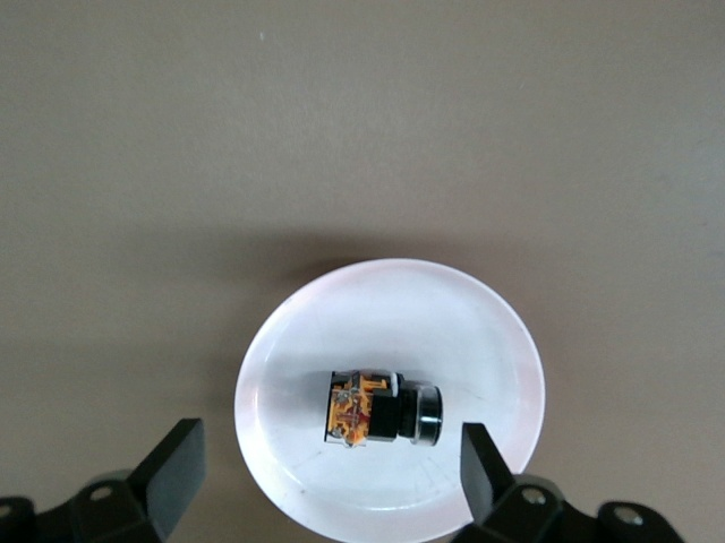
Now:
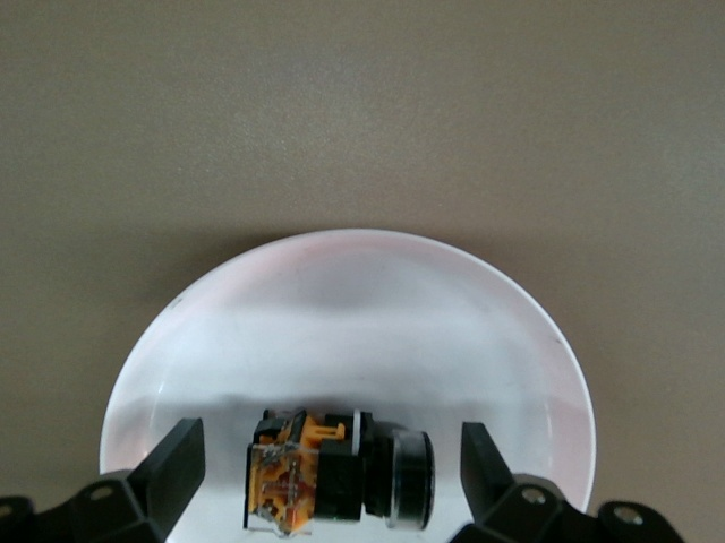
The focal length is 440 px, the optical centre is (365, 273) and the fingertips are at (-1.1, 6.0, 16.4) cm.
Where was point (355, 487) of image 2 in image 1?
[393, 417]
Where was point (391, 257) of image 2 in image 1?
[418, 274]
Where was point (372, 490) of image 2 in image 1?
[404, 419]
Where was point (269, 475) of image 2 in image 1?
[341, 408]
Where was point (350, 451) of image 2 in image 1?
[392, 394]
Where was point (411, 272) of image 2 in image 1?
[431, 284]
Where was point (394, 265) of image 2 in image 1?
[420, 279]
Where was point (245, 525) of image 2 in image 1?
[325, 439]
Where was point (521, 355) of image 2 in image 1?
[498, 338]
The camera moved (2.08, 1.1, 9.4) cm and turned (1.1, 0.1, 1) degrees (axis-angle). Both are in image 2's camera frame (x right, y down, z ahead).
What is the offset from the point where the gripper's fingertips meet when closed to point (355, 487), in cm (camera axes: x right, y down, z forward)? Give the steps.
In image 1: (393, 417)
Lens distortion: small
Corrected for the turn = (393, 417) rotated by (-1.1, -0.1, -1) degrees = (395, 426)
Shift in y = 426 − 487 = -61 px
Pixels from centre = 426 − 273 = 153 px
Depth = (focal length × move down − pixels from centre × move ahead) ÷ shift = (440 × 1.1 − 153 × 9.4) ÷ (-61) = (484 − 1438.2) ÷ (-61) = -954.2 ÷ (-61) = 15.6 cm
Right of the camera = (x − centre x) × depth ÷ focal length = (355 − 365) × 15.6 ÷ 440 = -0.4 cm
Down from the camera = (y − centre y) × depth ÷ focal length = (487 − 273) × 15.6 ÷ 440 = 7.6 cm
From the fingertips = (right, down, depth) − fingertips = (-0.4, 7.6, 15.6) − (-1.1, 6.0, 16.4) = (0.7, 1.6, -0.8) cm
Between the fingers? maybe
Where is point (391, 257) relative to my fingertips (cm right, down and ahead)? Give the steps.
In image 1: (418, 274)
Lens distortion: small
Corrected for the turn = (418, 274) rotated by (-1.1, -0.1, -1) degrees = (417, 282)
Shift in x = 417 − 391 = 26 px
Pixels from centre = 417 − 365 = 52 px
Depth = (focal length × move right − pixels from centre × move ahead) ÷ shift = (440 × 2.08 − 52 × 9.4) ÷ 26 = (915.2 − 488.8) ÷ 26 = 426.4 ÷ 26 = 16.4 cm
Right of the camera = (x − centre x) × depth ÷ focal length = (391 − 365) × 16.4 ÷ 440 = 1.0 cm
Down from the camera = (y − centre y) × depth ÷ focal length = (257 − 273) × 16.4 ÷ 440 = -0.6 cm
From the fingertips = (right, down, depth) − fingertips = (1.0, -0.6, 16.4) − (-1.1, 6.0, 16.4) = (2.1, -6.6, 0.0) cm
Between the fingers? no
